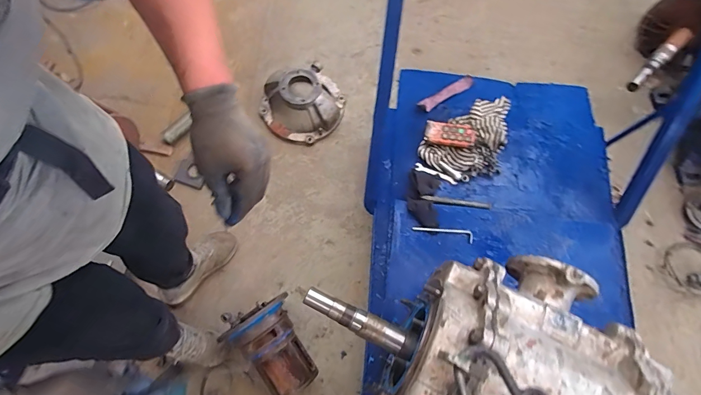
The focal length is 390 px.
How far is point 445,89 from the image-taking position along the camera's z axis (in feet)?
4.405

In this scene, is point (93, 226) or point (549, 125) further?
point (549, 125)

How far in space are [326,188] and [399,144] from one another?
1.120ft

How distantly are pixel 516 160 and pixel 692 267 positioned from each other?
79.0cm

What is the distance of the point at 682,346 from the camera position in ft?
4.296

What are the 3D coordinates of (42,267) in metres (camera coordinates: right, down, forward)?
(-0.400, 0.091, 0.501)

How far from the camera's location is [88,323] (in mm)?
637

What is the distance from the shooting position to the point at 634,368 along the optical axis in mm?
753

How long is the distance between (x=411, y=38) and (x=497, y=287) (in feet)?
3.930

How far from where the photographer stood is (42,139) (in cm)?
41.6

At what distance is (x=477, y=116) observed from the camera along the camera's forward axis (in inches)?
49.78

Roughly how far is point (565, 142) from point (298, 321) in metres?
1.081

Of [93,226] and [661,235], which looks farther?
[661,235]

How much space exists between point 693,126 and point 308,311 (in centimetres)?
151.5

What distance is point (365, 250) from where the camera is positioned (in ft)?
4.488

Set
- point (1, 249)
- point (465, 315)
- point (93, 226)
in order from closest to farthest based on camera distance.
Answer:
point (1, 249), point (93, 226), point (465, 315)

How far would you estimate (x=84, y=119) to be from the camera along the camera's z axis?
1.909 ft

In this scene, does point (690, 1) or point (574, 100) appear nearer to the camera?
point (574, 100)

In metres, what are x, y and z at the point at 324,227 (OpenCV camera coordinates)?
(-0.095, 0.109, 1.409)

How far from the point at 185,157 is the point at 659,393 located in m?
1.477

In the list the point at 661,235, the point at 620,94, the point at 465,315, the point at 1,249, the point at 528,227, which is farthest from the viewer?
the point at 620,94

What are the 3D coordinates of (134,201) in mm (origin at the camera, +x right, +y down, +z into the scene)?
(-372, 6, 664)

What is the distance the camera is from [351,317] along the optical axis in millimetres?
871
